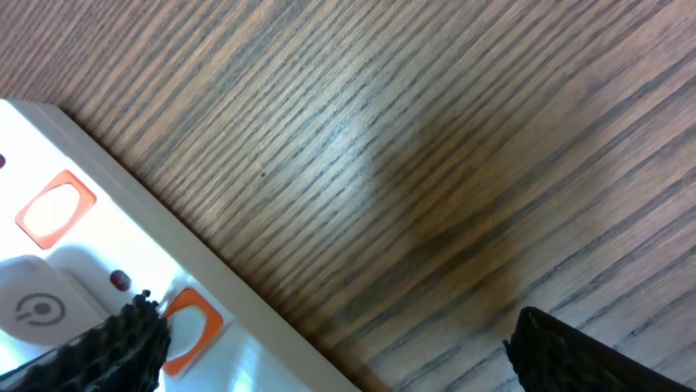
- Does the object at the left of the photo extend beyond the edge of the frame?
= Yes, it is cut off.
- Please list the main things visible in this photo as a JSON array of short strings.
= ["brown wooden surface", "white box-like object", "two orange squares with white rounded centres", "white piece with a grey icon", "two black gripper fingertips"]
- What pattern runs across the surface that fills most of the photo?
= Dark, diagonal wood-grain streaks
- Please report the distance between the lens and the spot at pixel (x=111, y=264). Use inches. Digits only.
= 4.2
